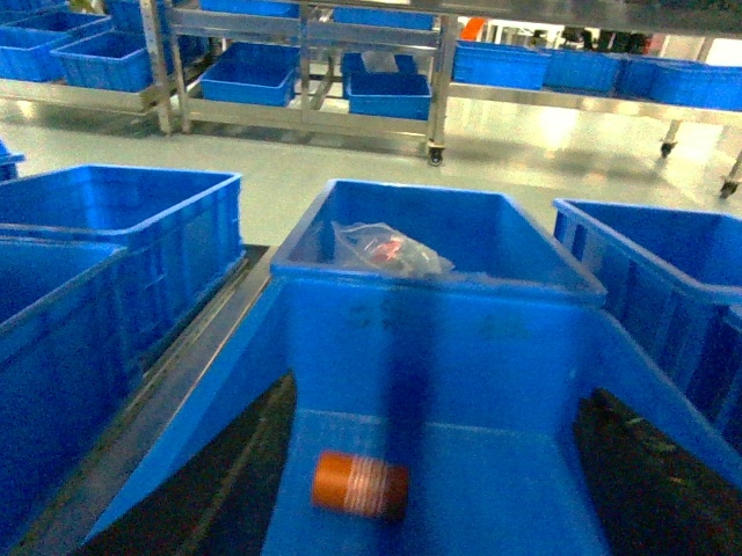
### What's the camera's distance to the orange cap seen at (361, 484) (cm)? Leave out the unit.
39.4

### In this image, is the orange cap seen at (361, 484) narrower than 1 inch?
No.

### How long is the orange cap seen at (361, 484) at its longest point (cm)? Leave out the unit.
8.1

